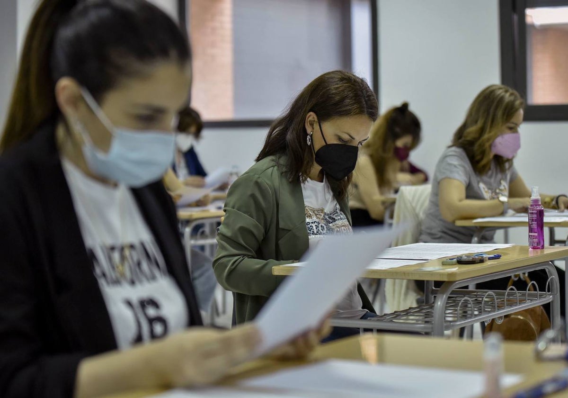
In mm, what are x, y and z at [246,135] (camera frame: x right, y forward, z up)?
(-315, 6648, 529)

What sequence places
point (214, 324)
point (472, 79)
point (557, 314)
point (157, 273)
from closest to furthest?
point (157, 273), point (557, 314), point (214, 324), point (472, 79)

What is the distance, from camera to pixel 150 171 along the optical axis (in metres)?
1.17

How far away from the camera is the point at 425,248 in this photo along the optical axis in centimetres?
251

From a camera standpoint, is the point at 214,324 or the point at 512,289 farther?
the point at 214,324

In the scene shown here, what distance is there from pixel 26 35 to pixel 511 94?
3072mm

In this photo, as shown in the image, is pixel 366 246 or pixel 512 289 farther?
pixel 512 289

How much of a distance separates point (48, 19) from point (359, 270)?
572mm

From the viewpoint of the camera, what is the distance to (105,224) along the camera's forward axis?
116 centimetres

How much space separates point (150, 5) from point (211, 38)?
19.0ft

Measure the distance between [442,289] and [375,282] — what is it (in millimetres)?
2532

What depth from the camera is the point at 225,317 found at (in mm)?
5047

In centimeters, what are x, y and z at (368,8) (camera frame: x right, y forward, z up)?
(66, 624, 149)

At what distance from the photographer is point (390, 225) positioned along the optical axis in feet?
15.7

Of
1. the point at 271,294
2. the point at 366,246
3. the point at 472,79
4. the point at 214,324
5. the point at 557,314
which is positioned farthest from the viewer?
the point at 472,79

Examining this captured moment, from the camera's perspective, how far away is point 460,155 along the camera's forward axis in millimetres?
3699

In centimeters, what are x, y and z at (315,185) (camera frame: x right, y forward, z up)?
(9, 233, 4)

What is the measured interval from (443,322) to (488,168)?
6.27 feet

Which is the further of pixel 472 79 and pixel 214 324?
pixel 472 79

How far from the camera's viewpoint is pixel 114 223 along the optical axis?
1179mm

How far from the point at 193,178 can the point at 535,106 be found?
2.40 m

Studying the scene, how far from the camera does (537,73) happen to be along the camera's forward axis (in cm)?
552

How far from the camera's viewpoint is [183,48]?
3.69ft
